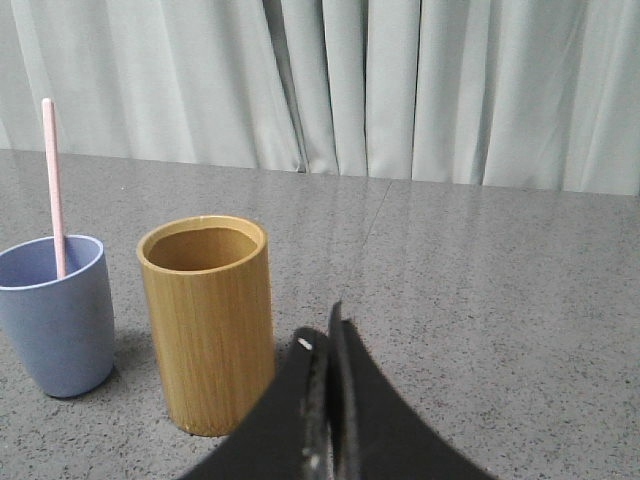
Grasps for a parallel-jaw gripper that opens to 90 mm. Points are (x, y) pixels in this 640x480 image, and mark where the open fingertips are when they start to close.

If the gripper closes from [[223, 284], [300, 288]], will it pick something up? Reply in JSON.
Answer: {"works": true}

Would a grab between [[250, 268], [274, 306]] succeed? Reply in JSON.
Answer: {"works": false, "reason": "finger_hits_object"}

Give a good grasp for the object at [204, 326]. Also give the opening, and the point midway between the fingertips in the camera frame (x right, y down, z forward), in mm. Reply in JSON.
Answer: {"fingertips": [[137, 291], [274, 270]], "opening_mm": 90, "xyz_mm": [-73, 35, 330]}

